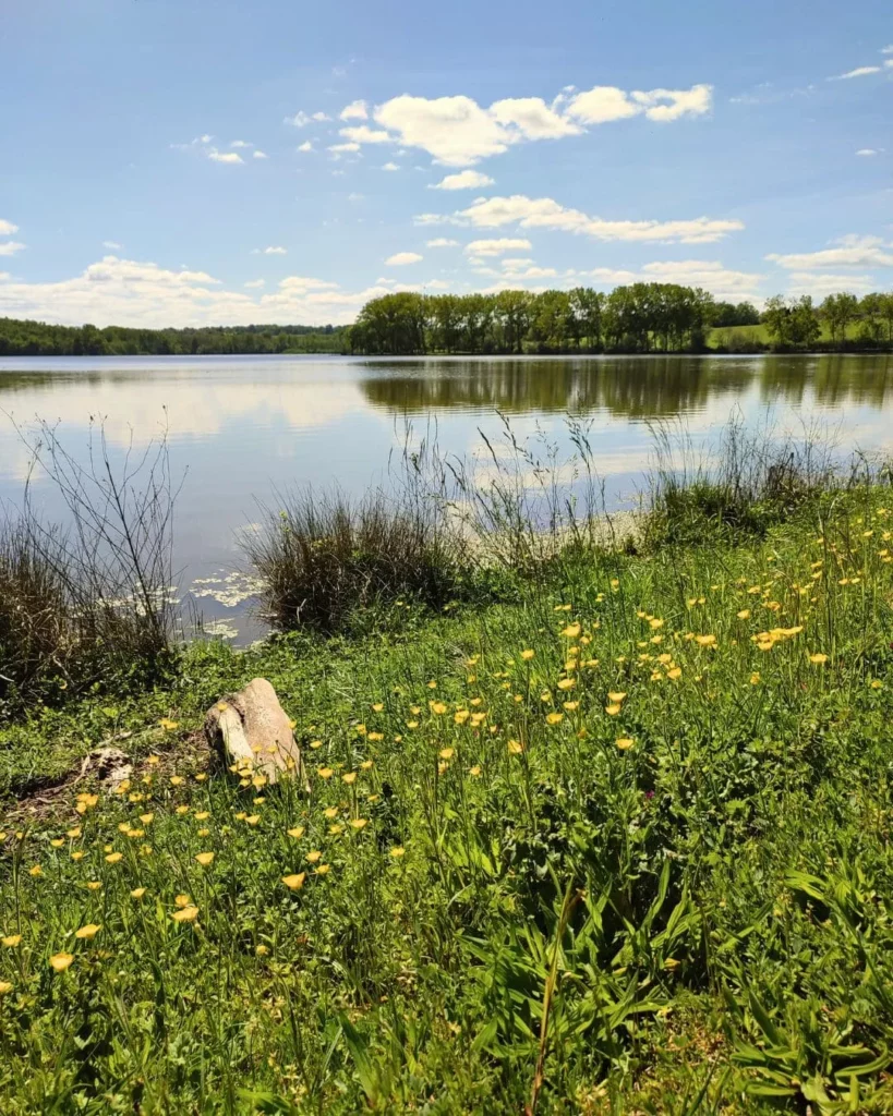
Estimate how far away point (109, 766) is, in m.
4.82
